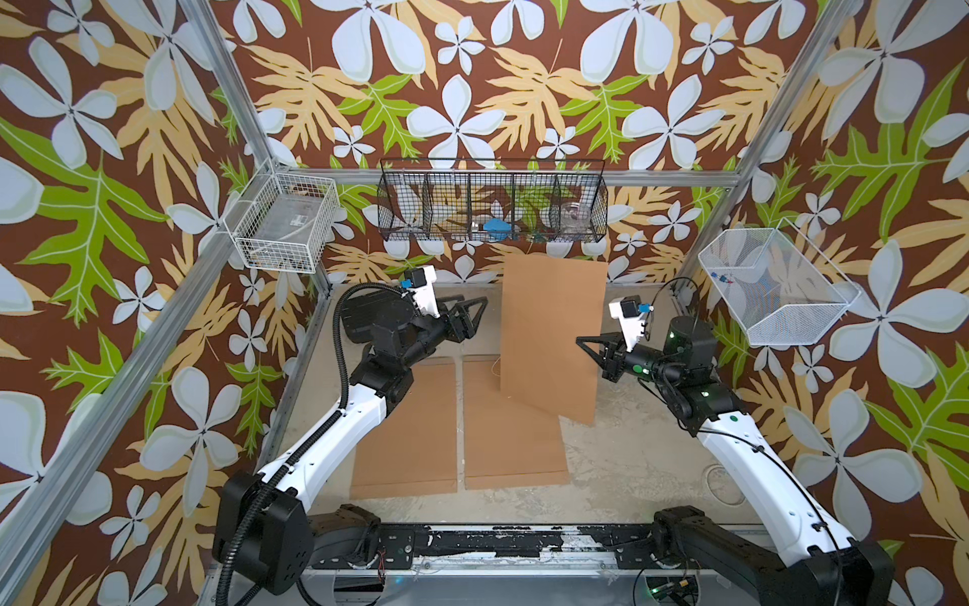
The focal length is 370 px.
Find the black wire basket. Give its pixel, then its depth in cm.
(502, 200), 101.1 cm
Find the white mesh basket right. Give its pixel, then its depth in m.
(770, 278), 0.866 m
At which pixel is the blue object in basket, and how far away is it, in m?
(498, 230), 0.954 m
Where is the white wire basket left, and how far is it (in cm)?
(298, 209), 92.3 cm
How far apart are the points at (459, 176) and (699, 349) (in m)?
0.680
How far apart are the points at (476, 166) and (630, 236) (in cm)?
52.0
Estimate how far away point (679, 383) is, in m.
0.582
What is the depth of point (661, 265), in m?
1.215
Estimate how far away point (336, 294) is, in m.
1.221
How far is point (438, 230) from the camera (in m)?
1.109
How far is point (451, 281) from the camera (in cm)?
125.2
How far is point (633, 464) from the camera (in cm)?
87.2
